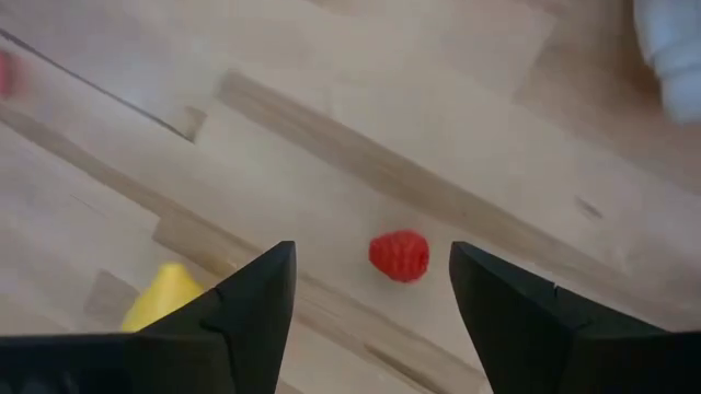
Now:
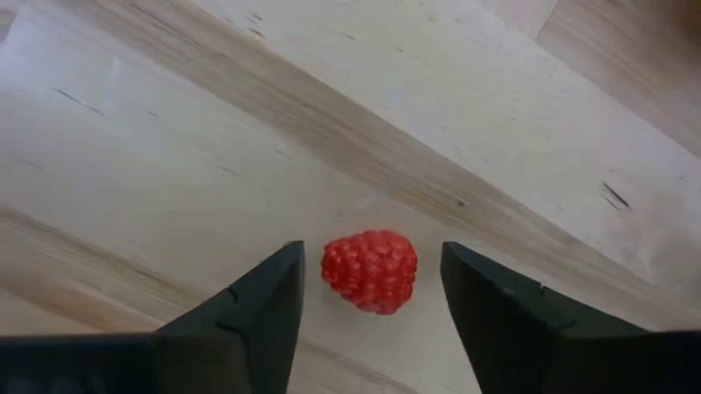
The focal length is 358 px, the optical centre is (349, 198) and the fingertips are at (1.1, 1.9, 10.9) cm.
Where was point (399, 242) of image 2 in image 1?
[416, 238]
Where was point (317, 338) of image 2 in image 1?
[364, 300]
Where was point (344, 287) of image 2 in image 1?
[381, 265]
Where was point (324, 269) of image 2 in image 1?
[370, 254]
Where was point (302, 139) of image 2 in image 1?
[356, 174]
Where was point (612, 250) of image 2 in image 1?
[590, 249]
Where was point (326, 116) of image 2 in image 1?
[371, 160]
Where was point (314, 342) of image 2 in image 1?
[362, 302]
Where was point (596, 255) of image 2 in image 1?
[575, 252]
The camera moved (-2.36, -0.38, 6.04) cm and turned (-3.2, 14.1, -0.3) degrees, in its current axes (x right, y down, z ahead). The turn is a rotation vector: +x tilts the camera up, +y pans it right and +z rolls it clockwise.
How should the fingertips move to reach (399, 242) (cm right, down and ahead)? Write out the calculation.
In image 1: (416, 238)
Lens distortion: small
Corrected for the turn = (416, 238) rotated by (3.2, -14.1, 0.3) degrees = (327, 217)
Disparity in x = 327 - 399 = -72 px
Pixels from centre = 327 - 349 = -22 px
Depth = (focal length * move right - pixels from centre * move ahead) / disparity = (358 * (-2.36) - (-22) * 6.04) / (-72) = (-844.88 - (-132.88)) / (-72) = -712 / (-72) = 9.9 cm
Right of the camera = (x - centre x) * depth / focal length = (399 - 349) * 9.9 / 358 = 1.4 cm
Down from the camera = (y - centre y) * depth / focal length = (242 - 198) * 9.9 / 358 = 1.2 cm
Offset = (right, down, depth) - fingertips = (1.4, 1.2, 9.9) - (1.1, 1.9, 10.9) = (0.3, -0.7, -1.0) cm
Between the fingers? yes
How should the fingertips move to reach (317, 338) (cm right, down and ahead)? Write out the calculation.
In image 1: (364, 300)
Lens distortion: small
Corrected for the turn = (364, 300) rotated by (3.2, -14.1, 0.3) degrees = (275, 280)
Disparity in y = 280 - 338 = -58 px
Pixels from centre = 280 - 198 = 82 px
Depth = (focal length * move down - pixels from centre * move ahead) / disparity = (358 * (-0.38) - 82 * 6.04) / (-58) = (-136.04 - 495.28) / (-58) = -631.32 / (-58) = 10.9 cm
Right of the camera = (x - centre x) * depth / focal length = (317 - 349) * 10.9 / 358 = -1.0 cm
Down from the camera = (y - centre y) * depth / focal length = (338 - 198) * 10.9 / 358 = 4.3 cm
Offset = (right, down, depth) - fingertips = (-1.0, 4.3, 10.9) - (1.1, 1.9, 10.9) = (-2.1, 2.4, 0.0) cm
Between the fingers? no
